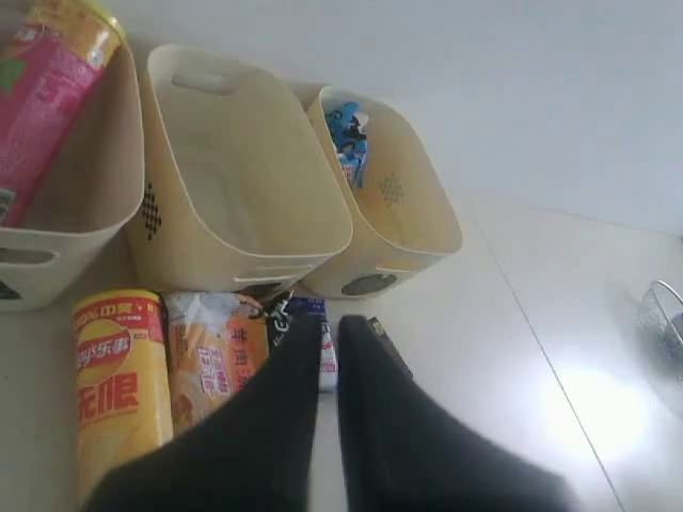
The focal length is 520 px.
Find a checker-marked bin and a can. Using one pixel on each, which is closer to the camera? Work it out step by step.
Checker-marked bin: pixel (407, 228), depth ≈ 70.1 cm
Can: pixel (122, 378), depth ≈ 38.7 cm
Comparison: 38.7 < 70.1
Closer: can
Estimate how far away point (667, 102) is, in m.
0.95
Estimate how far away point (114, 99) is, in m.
0.45
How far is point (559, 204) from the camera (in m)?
1.21
